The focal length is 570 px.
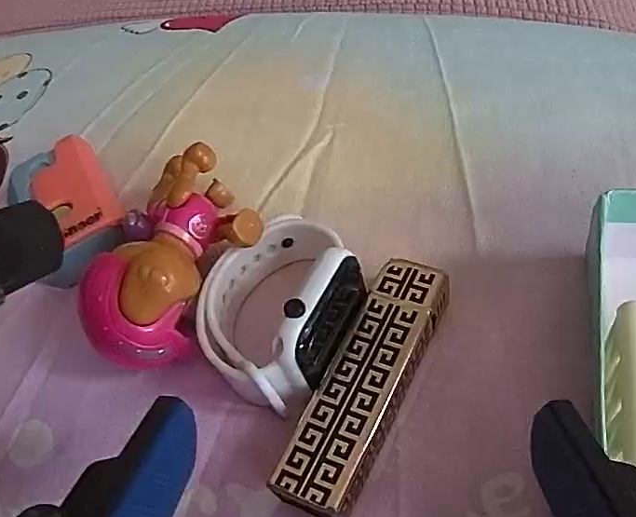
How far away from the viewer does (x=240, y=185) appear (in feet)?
0.728

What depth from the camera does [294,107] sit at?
245 millimetres

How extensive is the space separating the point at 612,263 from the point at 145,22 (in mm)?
315

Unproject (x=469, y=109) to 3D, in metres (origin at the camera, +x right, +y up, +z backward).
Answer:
(0.063, 0.062, -0.227)

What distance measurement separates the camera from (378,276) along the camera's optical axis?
6.82 inches

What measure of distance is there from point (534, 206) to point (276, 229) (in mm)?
90

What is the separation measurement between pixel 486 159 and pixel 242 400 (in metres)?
0.125

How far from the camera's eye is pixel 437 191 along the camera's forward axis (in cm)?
20.4

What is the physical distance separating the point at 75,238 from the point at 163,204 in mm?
38

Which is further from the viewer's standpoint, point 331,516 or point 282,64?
point 282,64

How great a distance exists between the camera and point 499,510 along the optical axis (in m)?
0.135

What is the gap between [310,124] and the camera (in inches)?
9.30

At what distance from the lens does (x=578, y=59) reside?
243 millimetres

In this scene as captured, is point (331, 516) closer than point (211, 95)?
Yes

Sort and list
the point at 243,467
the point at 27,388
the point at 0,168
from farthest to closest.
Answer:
the point at 0,168 → the point at 27,388 → the point at 243,467

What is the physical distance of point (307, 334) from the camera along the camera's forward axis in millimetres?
147

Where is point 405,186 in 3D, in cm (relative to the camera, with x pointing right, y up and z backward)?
(3.2, 2.6, -20.7)

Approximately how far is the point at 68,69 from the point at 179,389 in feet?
0.762

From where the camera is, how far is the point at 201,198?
0.184 metres

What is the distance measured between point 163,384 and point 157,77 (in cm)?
17.3

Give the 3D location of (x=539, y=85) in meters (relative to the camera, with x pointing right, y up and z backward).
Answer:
(0.098, 0.077, -0.233)

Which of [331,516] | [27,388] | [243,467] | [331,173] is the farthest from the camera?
[331,173]

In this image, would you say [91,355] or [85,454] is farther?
[91,355]
